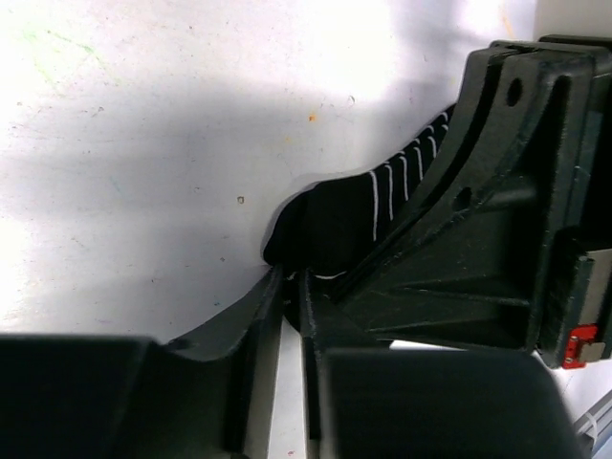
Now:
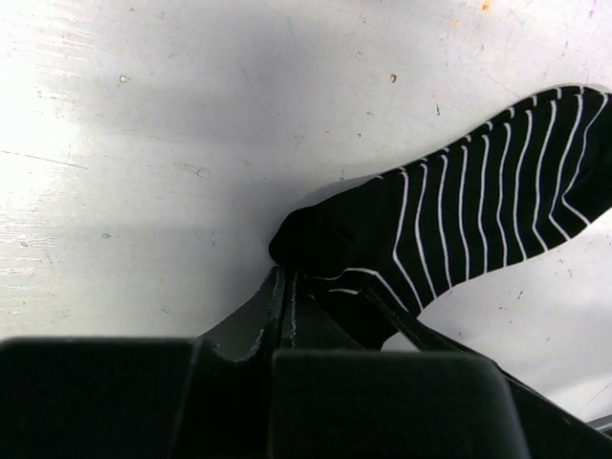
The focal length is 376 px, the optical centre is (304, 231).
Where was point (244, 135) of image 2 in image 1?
[93, 296]
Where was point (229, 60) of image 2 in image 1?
[54, 233]
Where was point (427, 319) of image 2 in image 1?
hidden
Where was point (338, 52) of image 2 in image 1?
[175, 193]
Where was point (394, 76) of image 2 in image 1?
[241, 198]
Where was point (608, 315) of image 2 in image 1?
hidden
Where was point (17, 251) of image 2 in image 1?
out of view
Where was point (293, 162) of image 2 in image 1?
[157, 305]
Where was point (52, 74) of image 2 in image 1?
out of view
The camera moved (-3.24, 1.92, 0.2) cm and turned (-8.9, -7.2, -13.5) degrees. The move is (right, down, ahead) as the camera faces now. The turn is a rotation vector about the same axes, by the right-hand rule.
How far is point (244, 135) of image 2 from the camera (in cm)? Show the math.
Same point in image 1: (93, 296)
Lens distortion: small
Without the rotation = (93, 296) rotated by (8.9, 7.2, 13.5) degrees = (150, 193)
Disparity in x = 150 - 244 = -94 px
Pixels from centre = 150 - 304 = -154 px
Depth = (focal length * move right - pixels from centre * move ahead) / disparity = (376 * (-3.24) - (-154) * 0.2) / (-94) = (-1218.24 - (-30.8)) / (-94) = -1187.44 / (-94) = 12.6 cm
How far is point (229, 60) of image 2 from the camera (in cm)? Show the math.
Same point in image 1: (54, 233)
Lens distortion: small
Without the rotation = (54, 233) rotated by (8.9, 7.2, 13.5) degrees = (125, 126)
Disparity in x = 125 - 229 = -104 px
Pixels from centre = 125 - 304 = -179 px
Depth = (focal length * move right - pixels from centre * move ahead) / disparity = (376 * (-3.24) - (-179) * 0.2) / (-104) = (-1218.24 - (-35.8)) / (-104) = -1182.44 / (-104) = 11.4 cm
